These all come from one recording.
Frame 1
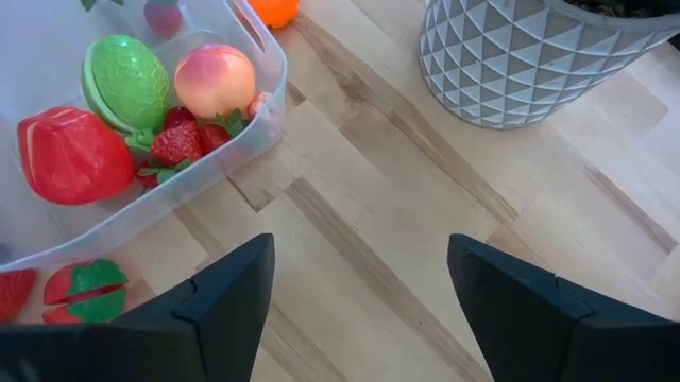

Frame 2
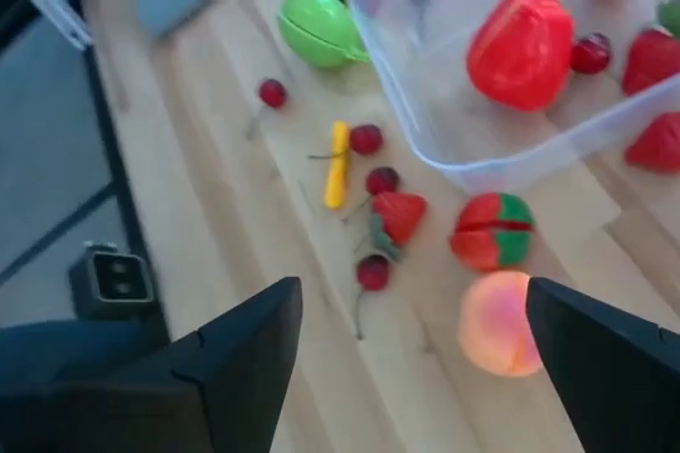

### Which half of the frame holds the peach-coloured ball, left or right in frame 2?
right

